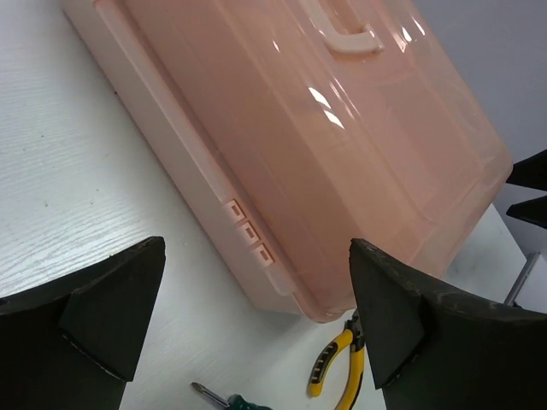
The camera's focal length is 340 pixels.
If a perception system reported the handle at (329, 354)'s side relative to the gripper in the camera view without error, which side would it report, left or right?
Right.
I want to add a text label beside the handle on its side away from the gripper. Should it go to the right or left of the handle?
Right.
